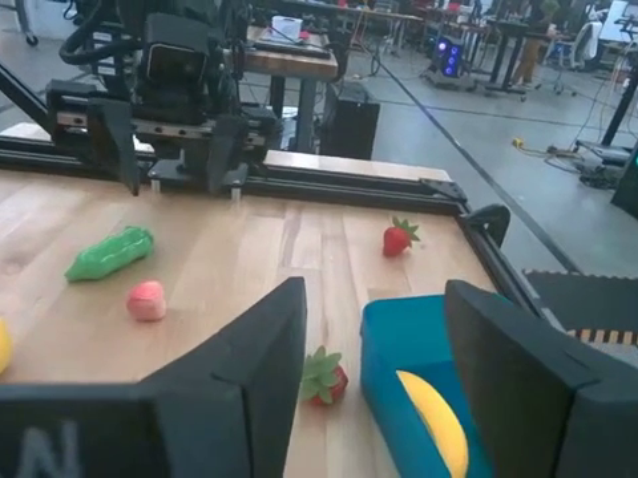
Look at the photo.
**Would you say the spot at pixel <20, 154> is behind the spot at pixel <511, 193>, depth-wise, from the camera's view? Answer yes or no.**
no

